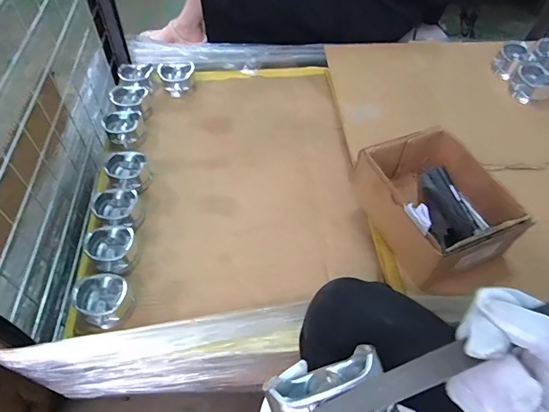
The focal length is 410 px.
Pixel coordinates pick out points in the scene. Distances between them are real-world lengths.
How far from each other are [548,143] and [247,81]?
1.996 ft

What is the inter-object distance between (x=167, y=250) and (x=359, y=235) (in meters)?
0.324

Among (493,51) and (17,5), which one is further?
(17,5)

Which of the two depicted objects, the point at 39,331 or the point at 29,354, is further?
the point at 39,331

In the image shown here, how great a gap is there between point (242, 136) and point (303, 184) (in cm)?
16.8

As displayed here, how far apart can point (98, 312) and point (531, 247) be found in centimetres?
64.8

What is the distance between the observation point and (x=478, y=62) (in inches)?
34.32

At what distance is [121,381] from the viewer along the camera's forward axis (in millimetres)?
573

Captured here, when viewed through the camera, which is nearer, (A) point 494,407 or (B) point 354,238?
(A) point 494,407

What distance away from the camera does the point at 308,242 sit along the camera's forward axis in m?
0.685

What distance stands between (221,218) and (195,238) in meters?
0.055

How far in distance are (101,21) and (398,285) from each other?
0.762m

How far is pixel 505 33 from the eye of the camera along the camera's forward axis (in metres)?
1.476

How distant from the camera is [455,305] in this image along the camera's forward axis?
1.623 ft

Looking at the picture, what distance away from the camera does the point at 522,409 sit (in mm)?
229

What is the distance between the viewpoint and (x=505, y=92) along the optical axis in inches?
32.72

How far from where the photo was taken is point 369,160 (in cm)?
59.3

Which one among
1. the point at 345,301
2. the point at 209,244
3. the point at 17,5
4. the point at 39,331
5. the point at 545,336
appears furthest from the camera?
the point at 17,5

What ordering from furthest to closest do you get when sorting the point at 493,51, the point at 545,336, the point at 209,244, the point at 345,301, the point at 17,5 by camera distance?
the point at 17,5 → the point at 493,51 → the point at 209,244 → the point at 345,301 → the point at 545,336

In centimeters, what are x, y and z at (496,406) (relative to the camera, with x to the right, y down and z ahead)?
(12.9, 11.7, 24.3)

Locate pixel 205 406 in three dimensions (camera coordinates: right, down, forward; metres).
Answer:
(-0.130, 0.376, 0.755)

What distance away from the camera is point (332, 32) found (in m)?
0.978

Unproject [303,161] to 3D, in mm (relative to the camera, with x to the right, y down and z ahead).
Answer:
(55, -86, 796)
